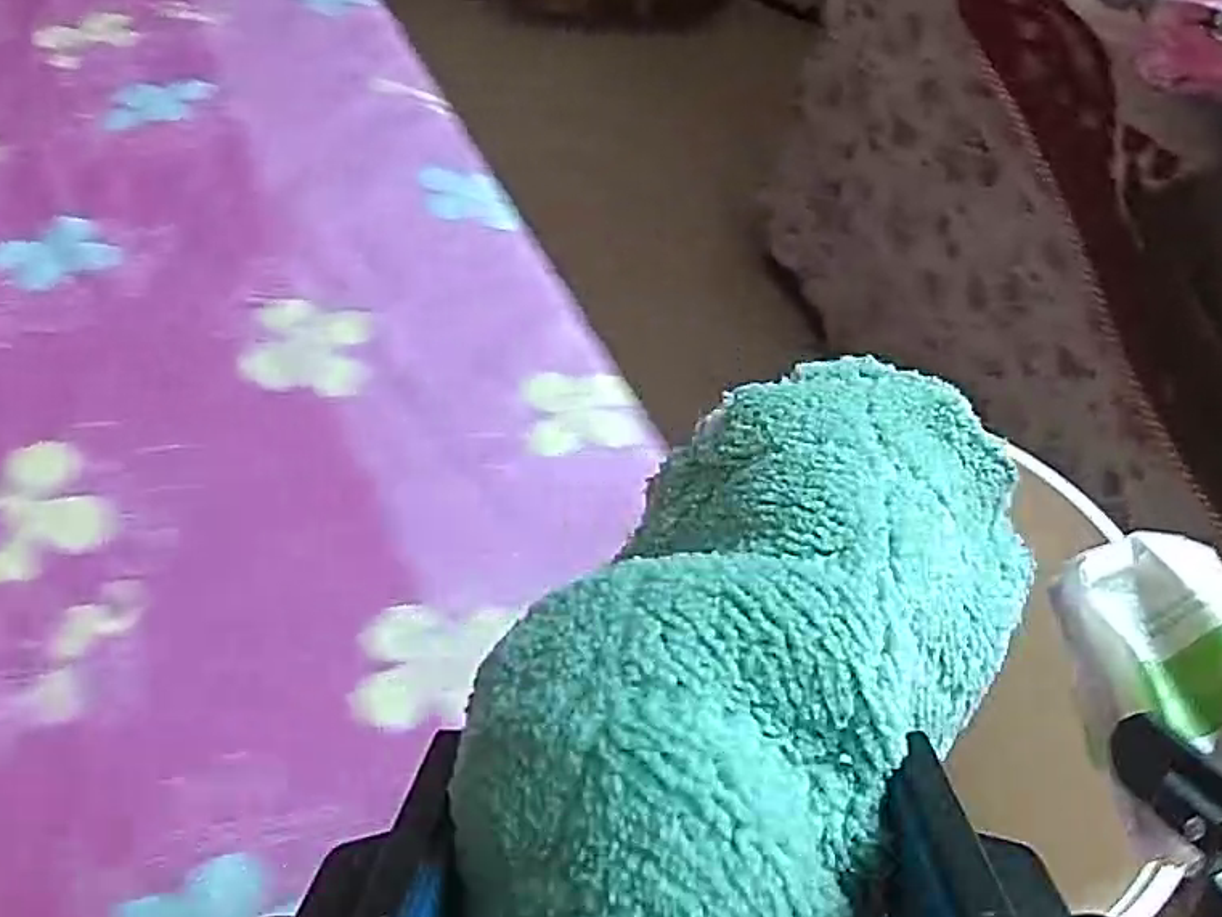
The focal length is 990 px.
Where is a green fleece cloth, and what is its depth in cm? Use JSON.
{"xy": [686, 733], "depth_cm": 9.8}
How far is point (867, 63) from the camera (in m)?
0.84
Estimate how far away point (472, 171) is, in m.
0.34
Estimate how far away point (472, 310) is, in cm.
29.7
